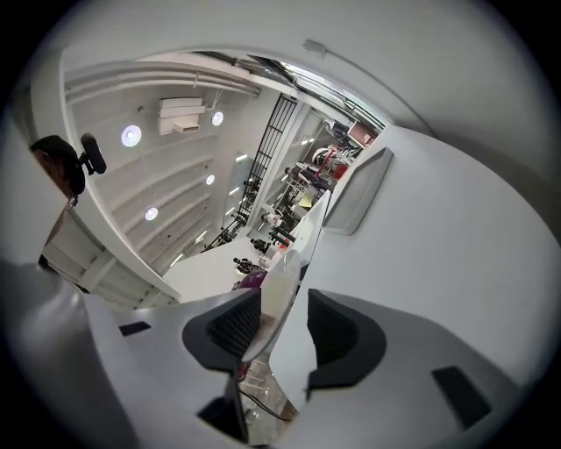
the depth at the spot at <230, 134>, in centimeters? Answer in JSON.
Answer: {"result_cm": 502}
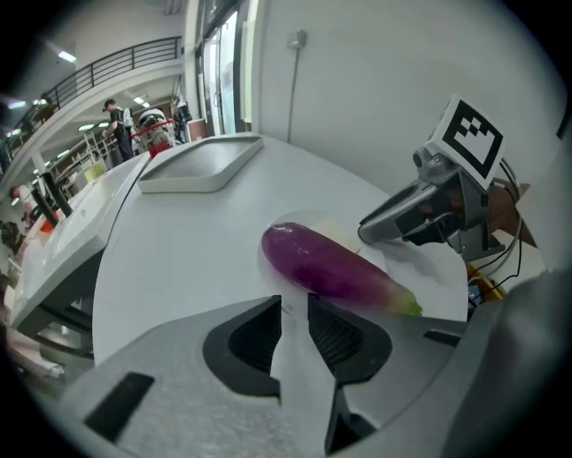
the depth at the spot at <365, 202>, in centimeters? Answer in JSON.
Answer: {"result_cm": 25}
